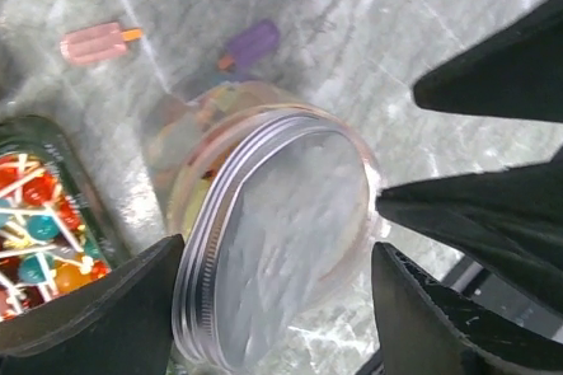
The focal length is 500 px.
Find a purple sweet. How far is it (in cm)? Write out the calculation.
Pixel: (257, 41)
Opposite edges: (233, 58), (277, 28)
Size in the image = √((277 − 233)² + (58 − 28)²) = 53 px
Actual size ≈ 2.8 cm
Distance from the camera = focal length × actual size / size in the image = 500 × 2.8 / 53 = 26.4 cm
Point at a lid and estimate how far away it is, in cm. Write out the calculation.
Pixel: (280, 238)
Opposite edges: (195, 360), (349, 129)
Size in the image = √((349 − 195)² + (360 − 129)²) = 278 px
Actual size ≈ 8.5 cm
Distance from the camera = focal length × actual size / size in the image = 500 × 8.5 / 278 = 15.3 cm
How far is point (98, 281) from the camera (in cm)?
10.4
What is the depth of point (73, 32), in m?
0.22
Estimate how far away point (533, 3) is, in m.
0.31
